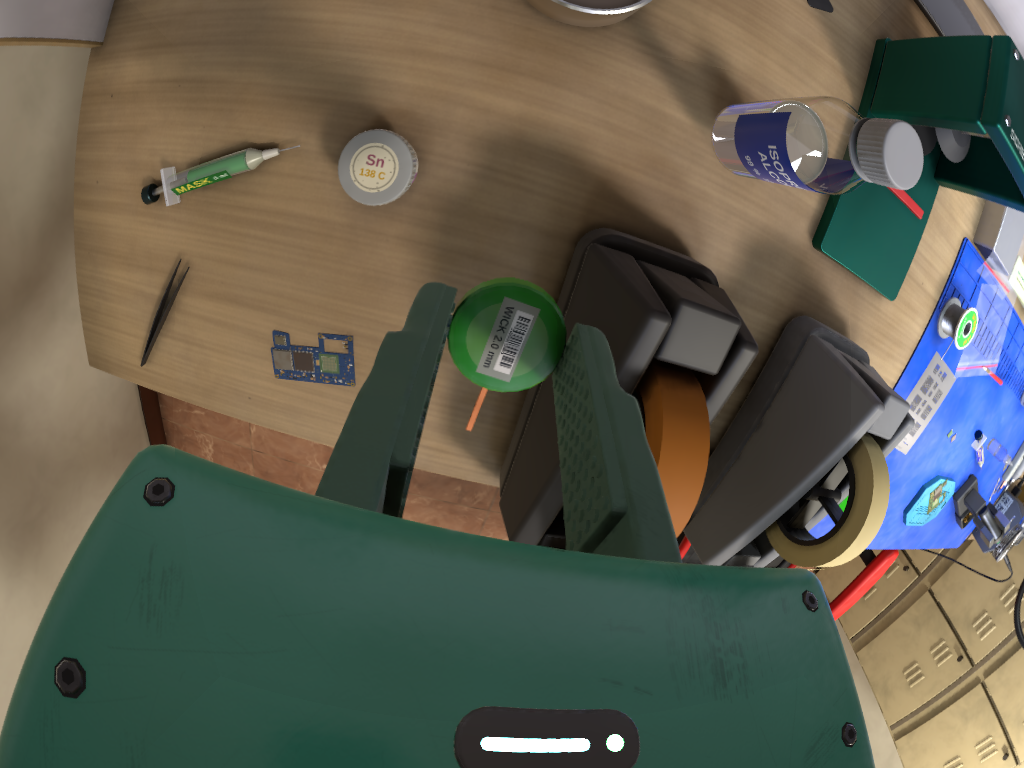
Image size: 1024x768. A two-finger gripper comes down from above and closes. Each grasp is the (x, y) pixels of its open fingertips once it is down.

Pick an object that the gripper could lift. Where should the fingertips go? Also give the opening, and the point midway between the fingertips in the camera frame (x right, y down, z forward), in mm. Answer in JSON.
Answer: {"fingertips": [[221, 141], [224, 197]], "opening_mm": 38, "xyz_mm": [-187, -138, 211]}

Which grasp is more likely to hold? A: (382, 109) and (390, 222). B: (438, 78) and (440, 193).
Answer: A

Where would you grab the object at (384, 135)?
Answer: [[383, 114], [389, 217]]

